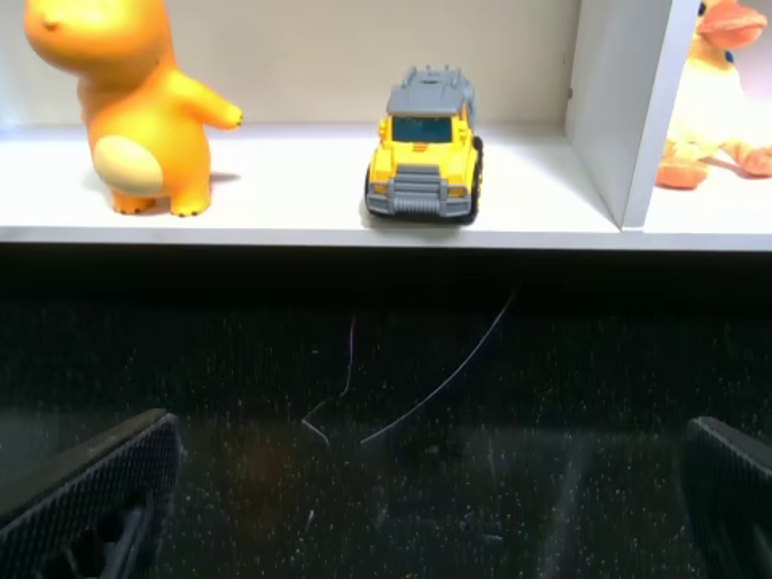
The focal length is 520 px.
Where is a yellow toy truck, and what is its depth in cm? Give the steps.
Pixel: (425, 176)
Endpoints: (420, 216), (432, 70)
Apparent size = √((432 - 420)² + (216 - 70)²) = 146 px
Actual size ≈ 7.9 cm
Depth = focal length × actual size / apparent size = 520 × 7.9 / 146 = 28.1 cm
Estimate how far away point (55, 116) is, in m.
0.48
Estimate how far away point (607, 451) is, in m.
0.28
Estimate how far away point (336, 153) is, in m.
0.39
